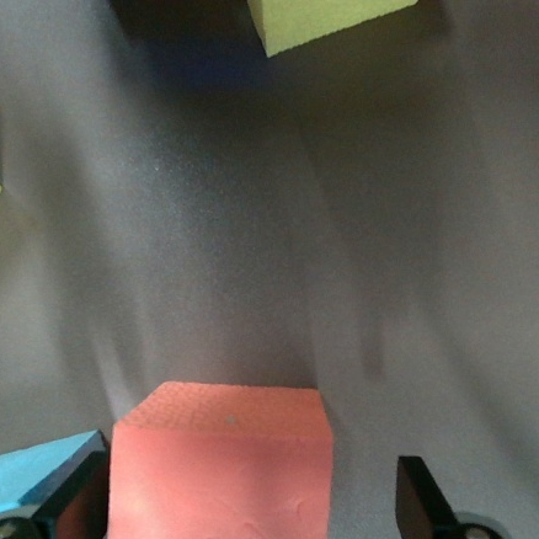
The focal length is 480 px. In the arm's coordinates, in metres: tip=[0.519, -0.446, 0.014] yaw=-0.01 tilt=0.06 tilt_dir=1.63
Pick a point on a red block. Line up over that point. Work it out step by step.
Red block: at (222, 486)
Going straight down, the gripper lands at: (256, 480)
Error right in the picture ~ -0.006 m
Error up in the picture ~ 0.013 m
Picture right, in the arm's axes = (cos(yaw), sin(yaw)) = (cos(-0.01), sin(-0.01)) = (1.000, -0.010)
Picture up, in the arm's axes = (-sin(yaw), cos(yaw)) = (0.010, 1.000)
Move = error right * picture right + error up * picture up = -0.006 * (1.000, -0.010) + 0.013 * (0.010, 1.000) = (-0.006, 0.013) m
New position = tip + move = (0.519, -0.446) + (-0.006, 0.013) = (0.513, -0.433) m
Length of the move = sqrt((-0.006)**2 + 0.013**2) = 0.014 m
Lined up before moving (within 0.02 m)? 0.014 < 0.02, so yes
